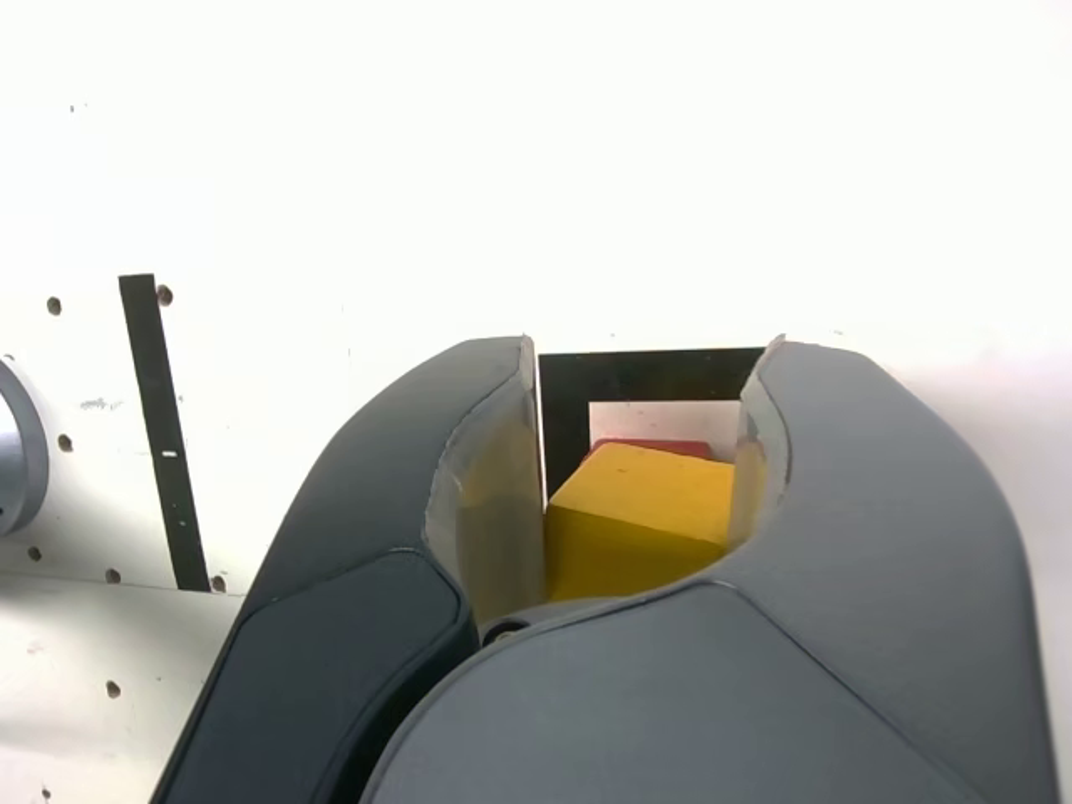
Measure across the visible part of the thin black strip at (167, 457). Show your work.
True size ≈ 14.9 cm
Edge pixels: (135, 276), (192, 591)
Size in pixels = √((192 - 135)² + (591 - 276)²) = 320 px
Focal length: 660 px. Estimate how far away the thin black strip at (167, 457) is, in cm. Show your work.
Distance from the camera = focal length · true size / size in pixels = 660 · 14.9 / 320 = 30.7 cm
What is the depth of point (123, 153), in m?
0.275
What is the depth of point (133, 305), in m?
0.289
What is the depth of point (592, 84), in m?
0.219
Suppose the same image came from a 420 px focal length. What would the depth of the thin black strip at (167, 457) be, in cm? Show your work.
Distance from the camera = focal length · true size / size in pixels = 420 · 14.9 / 320 = 19.6 cm
